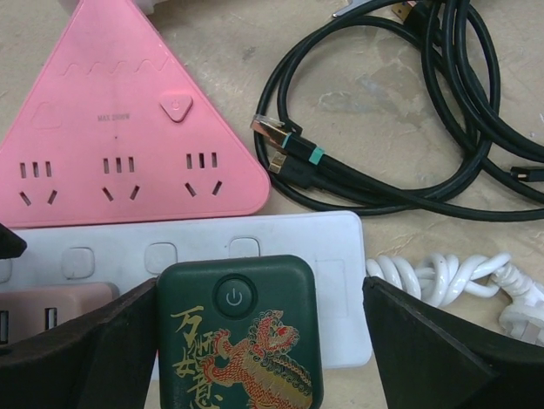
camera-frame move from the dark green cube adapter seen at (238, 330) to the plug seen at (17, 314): 3in left, 0in up and 1in forward
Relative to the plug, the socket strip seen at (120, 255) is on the right in the image.
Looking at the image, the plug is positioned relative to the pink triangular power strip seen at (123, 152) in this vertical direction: down.
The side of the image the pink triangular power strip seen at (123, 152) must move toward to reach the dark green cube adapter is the right.
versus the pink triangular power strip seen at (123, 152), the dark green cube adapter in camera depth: closer
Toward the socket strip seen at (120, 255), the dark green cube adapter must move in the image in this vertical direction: up.
